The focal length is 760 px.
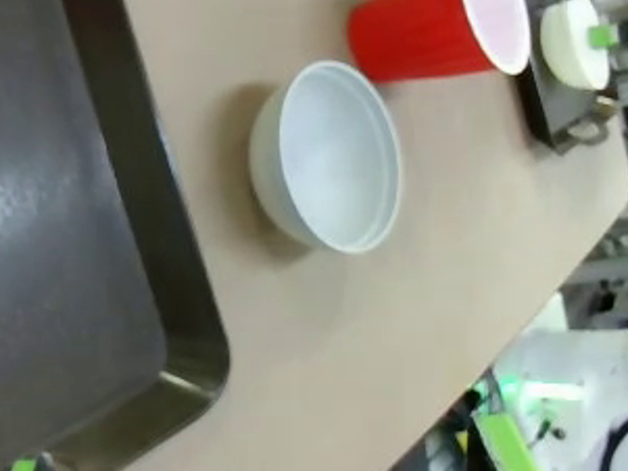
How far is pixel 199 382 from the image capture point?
0.385m

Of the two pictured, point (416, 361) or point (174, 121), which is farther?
point (416, 361)

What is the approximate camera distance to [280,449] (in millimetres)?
451

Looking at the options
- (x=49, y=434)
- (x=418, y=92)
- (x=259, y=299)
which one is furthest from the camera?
(x=418, y=92)

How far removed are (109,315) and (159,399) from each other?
0.051m

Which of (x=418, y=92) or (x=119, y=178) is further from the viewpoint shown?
(x=418, y=92)

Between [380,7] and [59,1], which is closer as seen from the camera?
[59,1]

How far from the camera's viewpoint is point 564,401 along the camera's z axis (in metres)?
0.981

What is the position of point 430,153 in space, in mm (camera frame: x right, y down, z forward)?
(95, -65, 603)

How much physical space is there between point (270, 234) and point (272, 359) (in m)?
0.076

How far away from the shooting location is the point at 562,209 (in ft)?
2.597

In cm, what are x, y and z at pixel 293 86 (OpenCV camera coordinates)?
(-1.1, -8.3, 41.7)

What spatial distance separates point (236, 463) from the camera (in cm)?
42.7

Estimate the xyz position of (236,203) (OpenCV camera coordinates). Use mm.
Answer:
(-45, -19, 438)

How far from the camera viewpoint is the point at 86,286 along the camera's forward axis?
359 millimetres

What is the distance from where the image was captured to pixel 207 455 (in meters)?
0.411

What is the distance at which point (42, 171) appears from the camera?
345 millimetres

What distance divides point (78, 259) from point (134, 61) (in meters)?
0.101

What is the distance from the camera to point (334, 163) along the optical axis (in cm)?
47.9

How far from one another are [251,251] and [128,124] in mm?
117

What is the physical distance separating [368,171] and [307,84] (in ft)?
0.242

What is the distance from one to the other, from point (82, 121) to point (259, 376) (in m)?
0.183

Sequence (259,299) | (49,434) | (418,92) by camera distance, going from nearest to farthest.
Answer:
(49,434), (259,299), (418,92)
